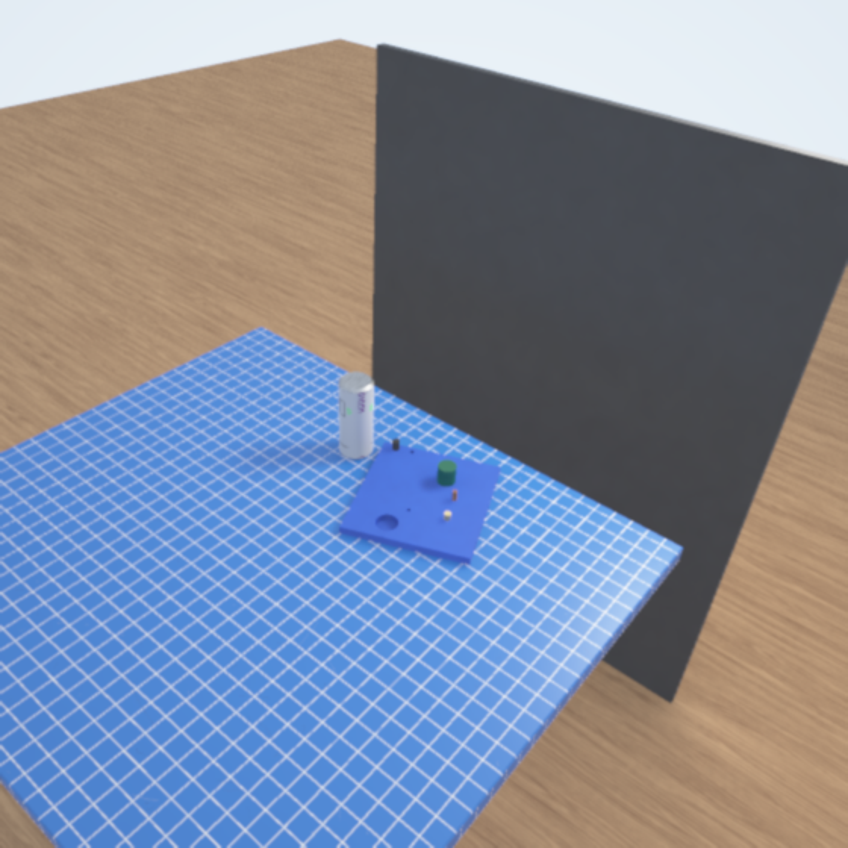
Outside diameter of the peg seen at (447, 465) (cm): 2.9
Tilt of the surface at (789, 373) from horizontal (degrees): 90
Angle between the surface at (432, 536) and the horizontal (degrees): 0
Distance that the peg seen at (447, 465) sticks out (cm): 2.9
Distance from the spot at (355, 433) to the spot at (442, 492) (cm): 16.2
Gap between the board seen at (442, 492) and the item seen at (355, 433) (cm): 1.4
